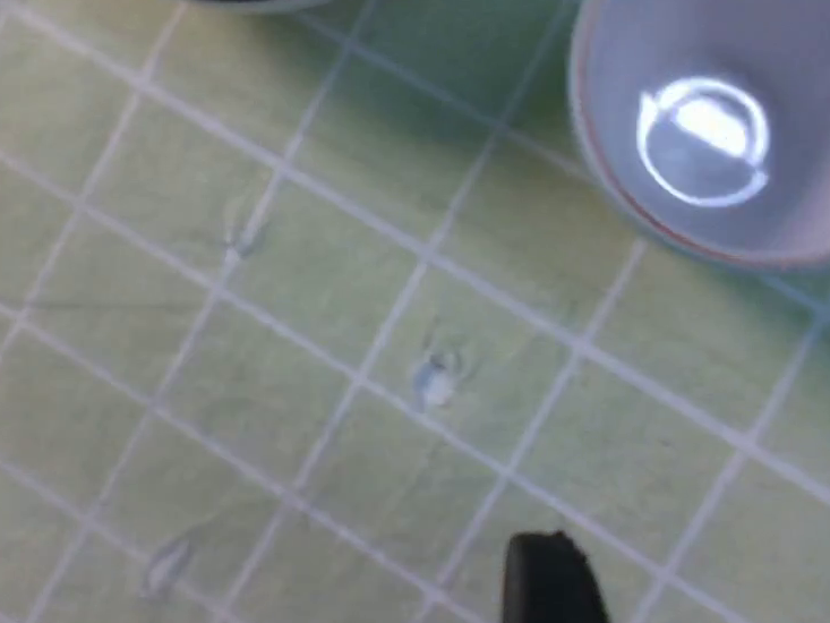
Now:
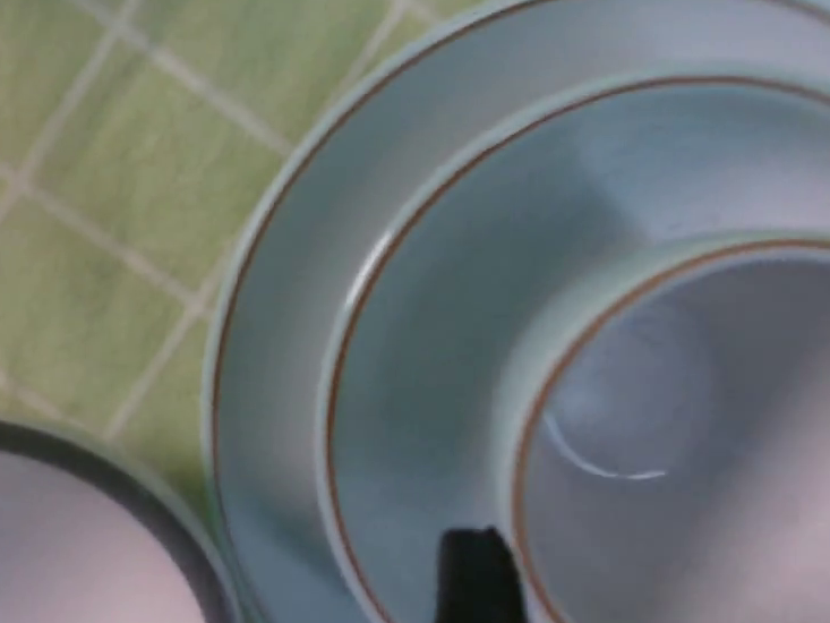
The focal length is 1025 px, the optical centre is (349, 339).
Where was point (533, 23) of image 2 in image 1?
out of view
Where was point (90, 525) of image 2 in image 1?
out of view
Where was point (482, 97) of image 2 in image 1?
out of view
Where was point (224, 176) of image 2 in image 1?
out of view
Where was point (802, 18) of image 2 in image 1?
out of view
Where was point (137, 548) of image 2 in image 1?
out of view
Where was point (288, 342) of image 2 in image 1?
out of view
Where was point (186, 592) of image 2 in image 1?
out of view
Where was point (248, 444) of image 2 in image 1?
out of view
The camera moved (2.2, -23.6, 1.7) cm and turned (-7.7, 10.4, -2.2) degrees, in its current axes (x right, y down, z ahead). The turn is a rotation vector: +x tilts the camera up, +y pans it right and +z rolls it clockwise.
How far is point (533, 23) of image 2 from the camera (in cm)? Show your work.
Match in image 1: out of view, so can't triangulate
Depth by eye: about 20.5 cm
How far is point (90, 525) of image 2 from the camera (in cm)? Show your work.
Match in image 1: out of view, so can't triangulate
Depth by eye: about 20.4 cm
